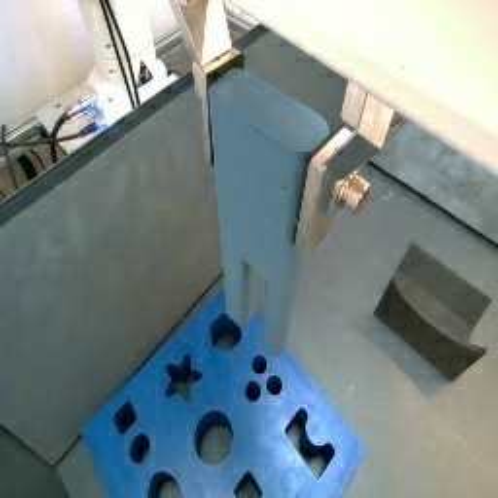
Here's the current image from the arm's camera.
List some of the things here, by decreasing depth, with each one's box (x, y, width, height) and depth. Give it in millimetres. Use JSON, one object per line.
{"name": "dark gray curved block", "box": [375, 243, 115, 136], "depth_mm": 456}
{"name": "blue board with holes", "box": [84, 294, 280, 204], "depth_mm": 360}

